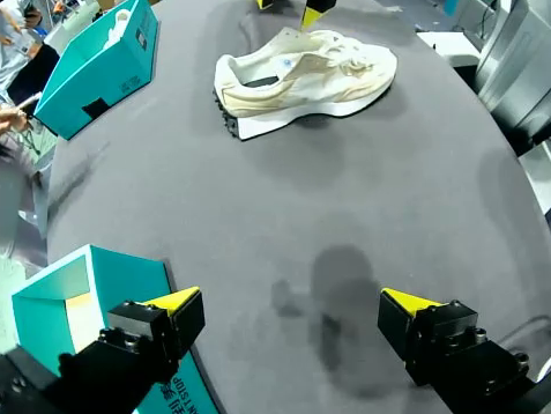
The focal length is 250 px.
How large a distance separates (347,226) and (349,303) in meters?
0.097

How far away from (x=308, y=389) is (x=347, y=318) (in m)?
0.107

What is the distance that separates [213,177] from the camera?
1.134 feet

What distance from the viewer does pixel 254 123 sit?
332mm

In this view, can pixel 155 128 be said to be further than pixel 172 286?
Yes

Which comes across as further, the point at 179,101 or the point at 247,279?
the point at 179,101

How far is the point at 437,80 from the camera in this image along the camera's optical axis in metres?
0.342

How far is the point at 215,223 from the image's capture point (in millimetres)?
324

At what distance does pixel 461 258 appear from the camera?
0.254 meters

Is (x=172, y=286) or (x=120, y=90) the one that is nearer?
(x=172, y=286)

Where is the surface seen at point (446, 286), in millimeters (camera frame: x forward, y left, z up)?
(249, -219, -105)

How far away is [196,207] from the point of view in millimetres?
335

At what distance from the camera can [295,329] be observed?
0.880 feet

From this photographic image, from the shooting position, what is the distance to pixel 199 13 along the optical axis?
21.08 inches

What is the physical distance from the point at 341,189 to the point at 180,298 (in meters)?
0.259

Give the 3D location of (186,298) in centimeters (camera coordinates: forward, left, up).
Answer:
(9.4, 3.9, -3.9)

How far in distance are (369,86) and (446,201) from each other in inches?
7.88

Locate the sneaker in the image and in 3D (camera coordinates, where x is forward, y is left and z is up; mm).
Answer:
(305, 72), at (269, -33, 167)
